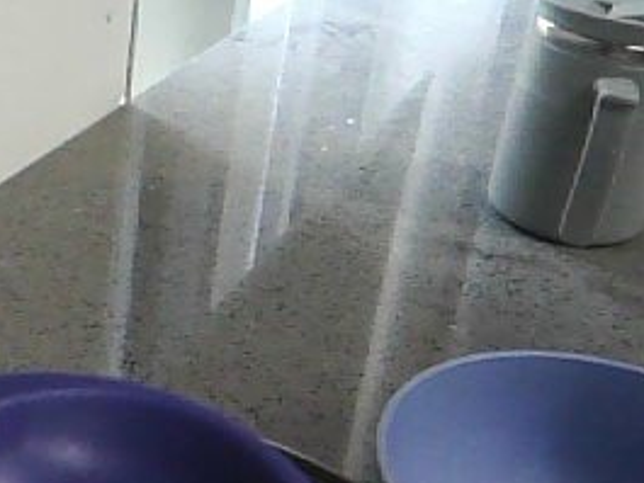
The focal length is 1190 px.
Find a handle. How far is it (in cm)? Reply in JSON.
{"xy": [618, 98], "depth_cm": 58.6}
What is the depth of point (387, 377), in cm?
51.5
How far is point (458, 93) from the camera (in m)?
0.840
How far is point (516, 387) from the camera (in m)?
0.424
